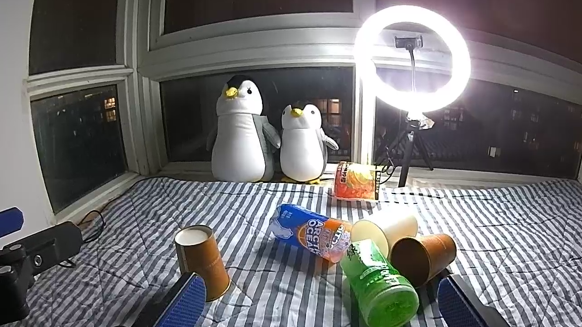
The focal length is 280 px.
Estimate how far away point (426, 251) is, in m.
0.341
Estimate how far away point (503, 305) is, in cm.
31.4
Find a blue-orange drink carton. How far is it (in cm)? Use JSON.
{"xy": [320, 234], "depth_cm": 41.4}
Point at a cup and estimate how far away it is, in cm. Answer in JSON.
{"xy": [196, 248], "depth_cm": 32.1}
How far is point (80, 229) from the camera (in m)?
0.477
